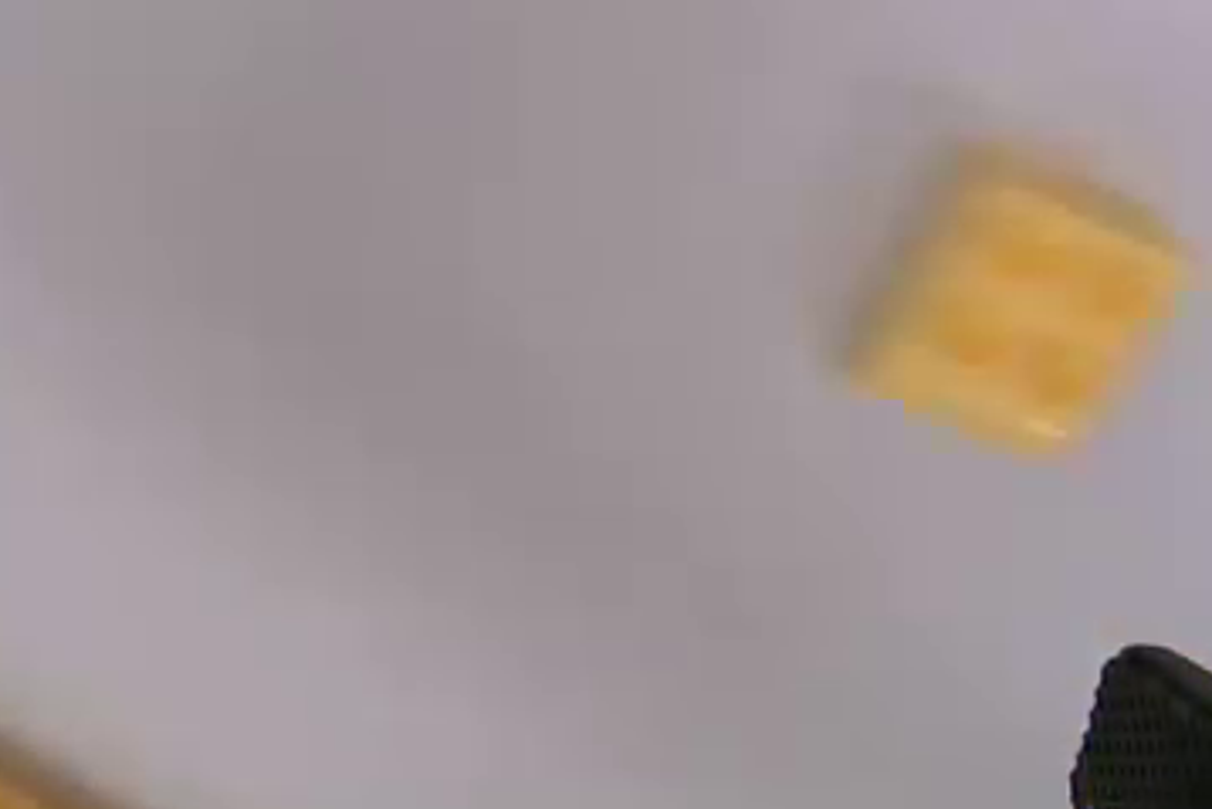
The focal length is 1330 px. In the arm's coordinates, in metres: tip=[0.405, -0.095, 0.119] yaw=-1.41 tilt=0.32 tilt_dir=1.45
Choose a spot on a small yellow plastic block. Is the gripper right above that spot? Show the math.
Small yellow plastic block: at (1007, 330)
Where the gripper would land: (711, 161)
Error right in the picture ≈ 0.049 m
Error up in the picture ≈ -0.019 m
Picture right, in the arm's axes = (cos(yaw), sin(yaw)) = (cos(-1.41), sin(-1.41)) = (0.160, -0.987)
Picture up, in the arm's axes = (-sin(yaw), cos(yaw)) = (0.987, 0.160)
Move = error right × picture right + error up × picture up = 0.049 × (0.160, -0.987) + (-0.019) × (0.987, 0.160) = (-0.011, -0.051) m
Target = tip + move = (0.405, -0.095) + (-0.011, -0.051) = (0.394, -0.146) m
Length of the move = √((-0.011)² + (-0.051)²) = 0.052 m
Lined up (within 0.02 m)? 0.052 ≥ 0.02, so no
